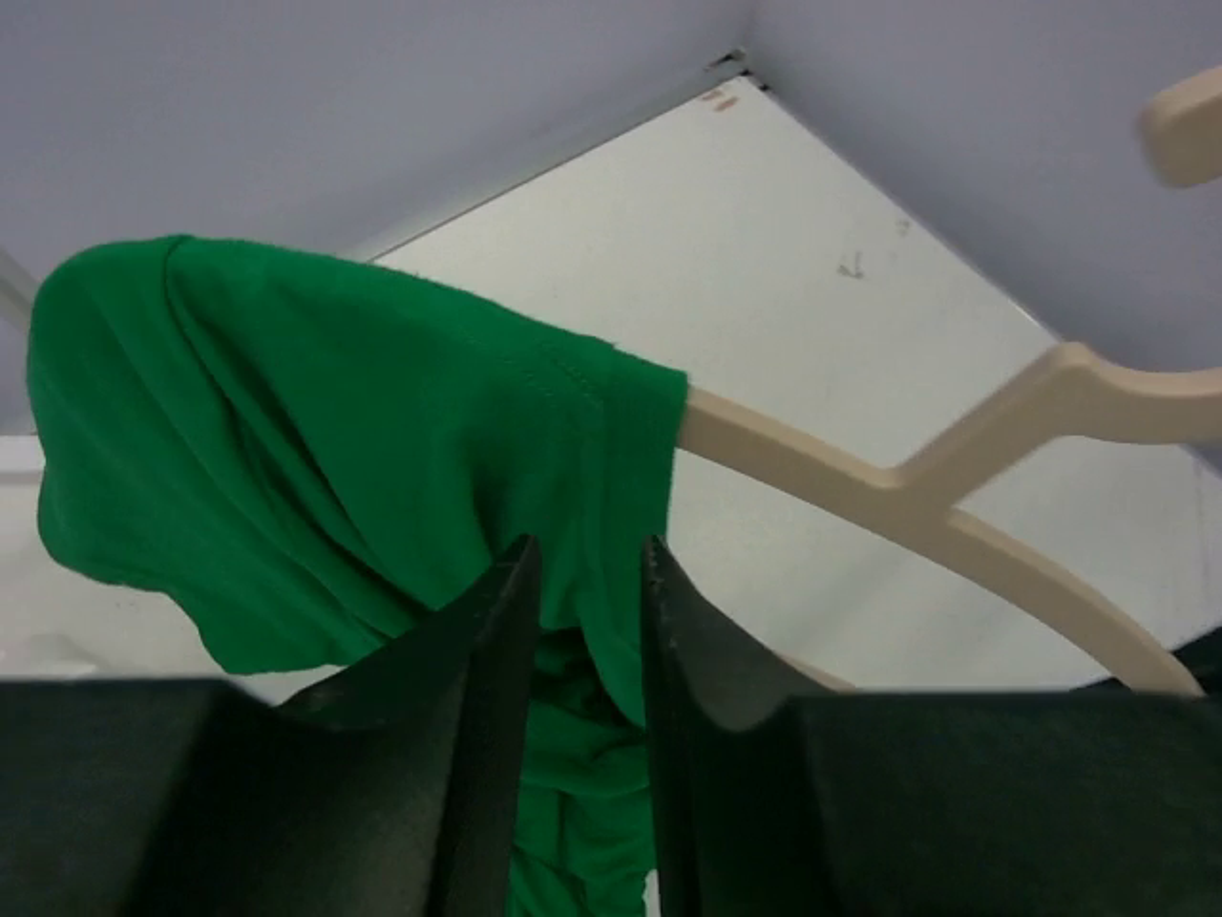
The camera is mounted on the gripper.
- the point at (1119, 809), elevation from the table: 48.7 centimeters
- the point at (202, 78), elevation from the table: 17.7 centimeters
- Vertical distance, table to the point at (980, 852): 48.7 centimeters
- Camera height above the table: 52.1 centimeters
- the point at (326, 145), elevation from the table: 9.1 centimeters
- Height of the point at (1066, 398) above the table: 39.9 centimeters
